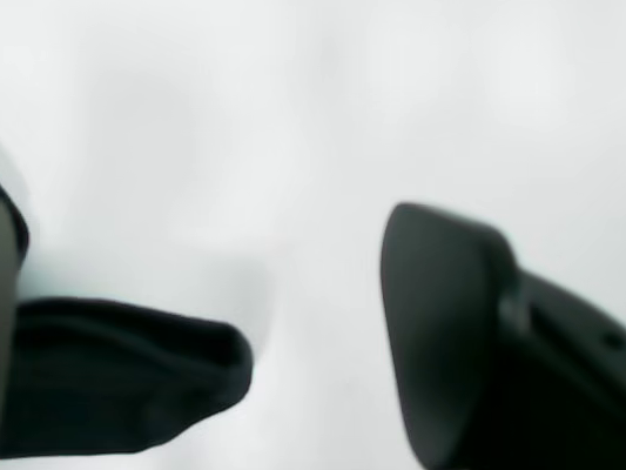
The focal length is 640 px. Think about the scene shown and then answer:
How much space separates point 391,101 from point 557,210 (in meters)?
0.072

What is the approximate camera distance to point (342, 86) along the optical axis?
23.7cm

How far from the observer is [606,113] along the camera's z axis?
254mm

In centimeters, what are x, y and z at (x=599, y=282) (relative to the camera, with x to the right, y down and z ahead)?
(10.1, 1.8, 25.4)

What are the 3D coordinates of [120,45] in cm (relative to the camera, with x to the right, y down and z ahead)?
(-6.7, -6.6, 22.1)

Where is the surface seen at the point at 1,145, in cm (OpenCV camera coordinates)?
(-10.9, -3.2, 21.3)

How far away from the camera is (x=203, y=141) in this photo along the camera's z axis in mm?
227

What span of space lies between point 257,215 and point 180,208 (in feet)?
0.091

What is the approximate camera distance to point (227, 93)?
22.9 centimetres

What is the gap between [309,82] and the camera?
0.769 feet

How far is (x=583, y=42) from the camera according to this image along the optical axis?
25.2 centimetres

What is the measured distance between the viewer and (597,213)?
0.255 meters

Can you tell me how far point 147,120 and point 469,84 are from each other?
11.4 cm

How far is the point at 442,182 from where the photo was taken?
24.3cm

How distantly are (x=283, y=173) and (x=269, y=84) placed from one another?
0.031m

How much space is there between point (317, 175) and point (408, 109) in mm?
39

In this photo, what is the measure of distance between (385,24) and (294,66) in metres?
0.035

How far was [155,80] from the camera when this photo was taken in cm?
22.3
